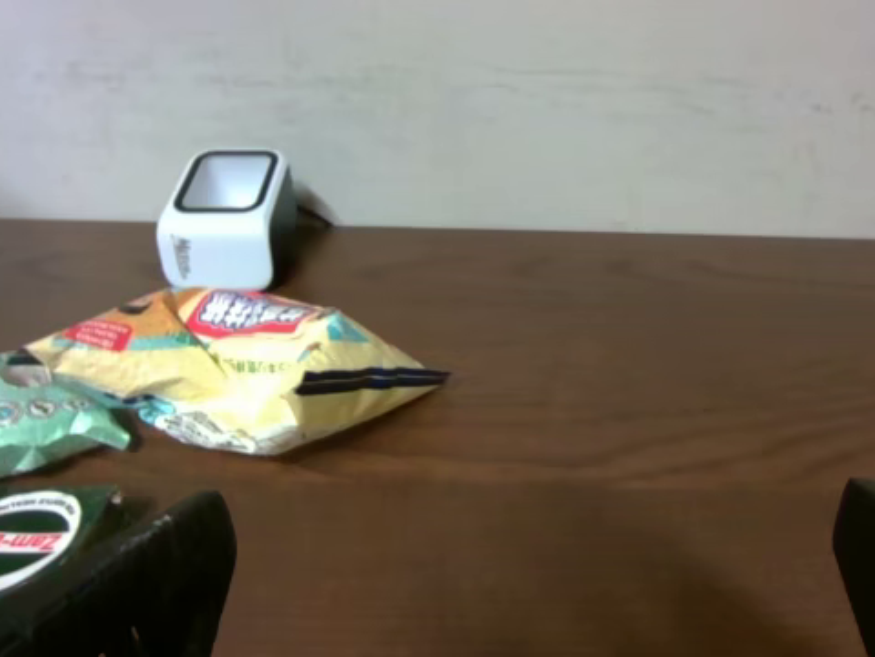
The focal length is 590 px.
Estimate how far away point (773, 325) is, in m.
0.47
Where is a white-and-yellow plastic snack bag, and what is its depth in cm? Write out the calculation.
Location: (247, 371)
Edges: (34, 343), (419, 395)
Apparent span = sqrt((419 - 34)^2 + (395 - 343)^2) = 388 px
Actual span ≈ 22.6 cm
Depth = focal length * actual span / apparent span = 590 * 22.6 / 388 = 34.4 cm
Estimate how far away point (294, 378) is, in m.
0.32
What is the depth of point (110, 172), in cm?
58.8
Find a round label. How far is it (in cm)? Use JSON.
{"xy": [11, 535], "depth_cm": 25.7}
